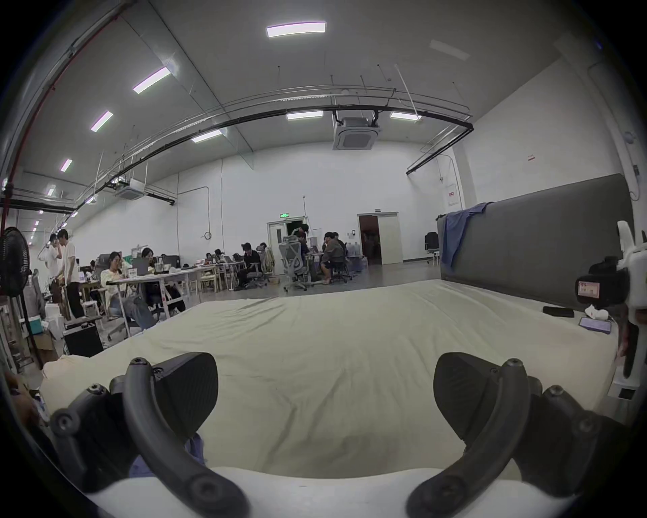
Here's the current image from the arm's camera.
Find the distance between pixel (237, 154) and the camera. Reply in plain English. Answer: Measured from the camera, pixel (237, 154) is 6876 mm away.
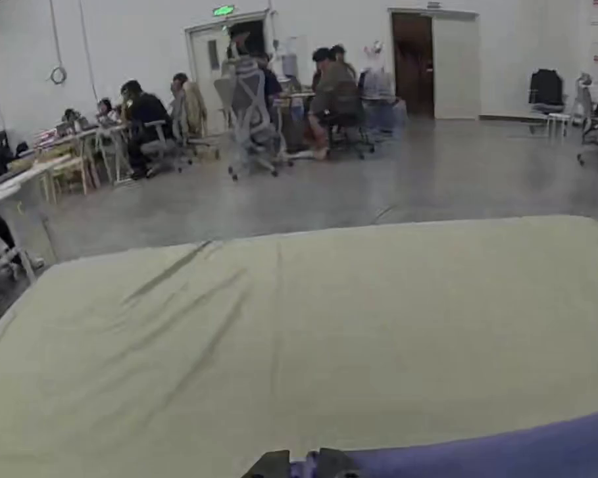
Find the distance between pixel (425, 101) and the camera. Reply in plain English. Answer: Measured from the camera, pixel (425, 101) is 6588 mm away.
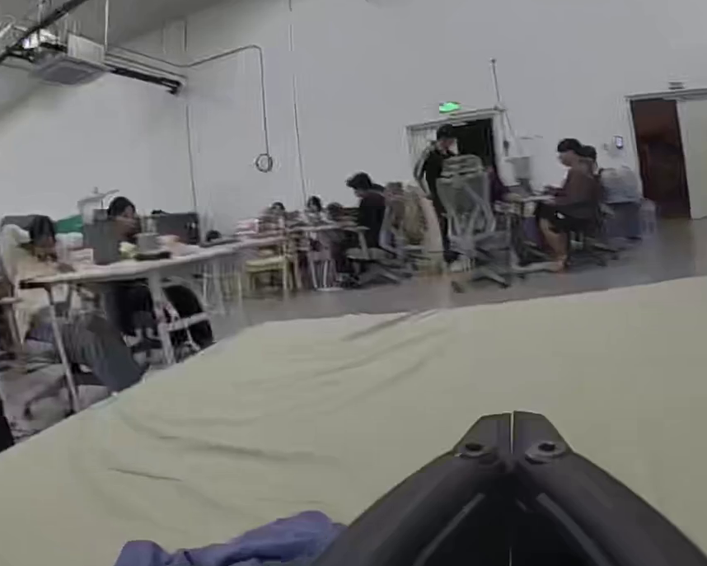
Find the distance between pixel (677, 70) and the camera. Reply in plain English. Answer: Measured from the camera, pixel (677, 70) is 5317 mm away.
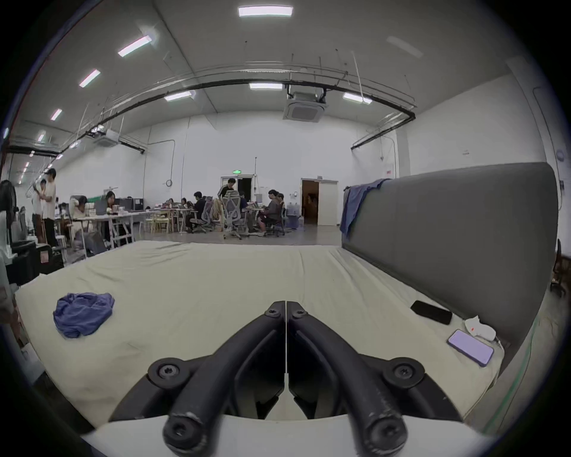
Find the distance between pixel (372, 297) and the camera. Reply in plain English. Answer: Measured from the camera, pixel (372, 297) is 561 mm away.
